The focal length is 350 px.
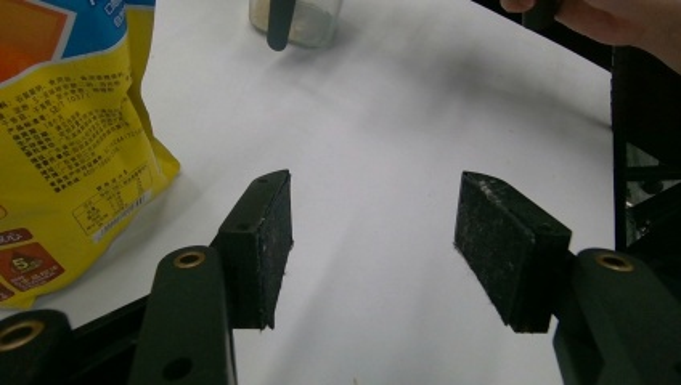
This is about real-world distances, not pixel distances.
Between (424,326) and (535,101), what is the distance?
0.266 meters

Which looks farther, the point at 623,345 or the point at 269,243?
the point at 269,243

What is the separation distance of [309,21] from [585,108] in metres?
0.297

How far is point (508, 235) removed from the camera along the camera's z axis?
7.8 cm

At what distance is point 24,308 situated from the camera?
0.156 metres

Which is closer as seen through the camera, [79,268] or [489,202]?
[489,202]

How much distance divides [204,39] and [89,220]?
0.608 ft

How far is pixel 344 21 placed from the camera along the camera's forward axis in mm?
334

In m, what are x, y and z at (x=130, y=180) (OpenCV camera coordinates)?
(-0.095, -0.006, 0.158)

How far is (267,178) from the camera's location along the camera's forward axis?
100 millimetres

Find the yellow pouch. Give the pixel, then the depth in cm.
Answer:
(69, 137), 12.3 cm

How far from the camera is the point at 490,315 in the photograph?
216mm

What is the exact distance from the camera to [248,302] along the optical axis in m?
0.077

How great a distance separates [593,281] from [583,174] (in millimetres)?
302

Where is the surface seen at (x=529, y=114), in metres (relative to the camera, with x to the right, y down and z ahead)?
(0.181, -0.075, 0.333)

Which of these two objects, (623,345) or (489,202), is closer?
(623,345)

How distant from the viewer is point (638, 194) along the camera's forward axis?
4.688ft

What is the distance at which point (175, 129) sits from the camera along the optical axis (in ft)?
0.743
